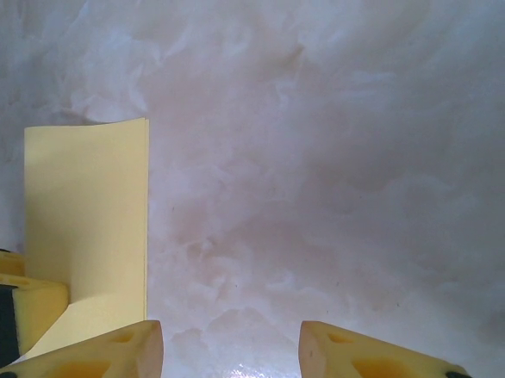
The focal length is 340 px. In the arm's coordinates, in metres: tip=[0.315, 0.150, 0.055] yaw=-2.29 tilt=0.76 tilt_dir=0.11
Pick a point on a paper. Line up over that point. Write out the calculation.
Paper: at (84, 171)
Where the gripper would land: (298, 304)
Offset right in the image ≈ -0.135 m
Offset up in the image ≈ 0.064 m
Image right, in the arm's axes = (cos(yaw), sin(yaw)) = (cos(-2.29), sin(-2.29)) = (-0.659, -0.752)
Image up, in the arm's axes = (-sin(yaw), cos(yaw)) = (0.752, -0.659)
Move = offset right × image right + offset up × image up = -0.135 × (-0.659, -0.752) + 0.064 × (0.752, -0.659) = (0.137, 0.059) m
New position = tip + move = (0.315, 0.150) + (0.137, 0.059) = (0.452, 0.209) m
Distance to move = √(0.137² + 0.059²) = 0.149 m
Lined up to begin with (within 0.02 m)? 0.149 ≥ 0.02, so no
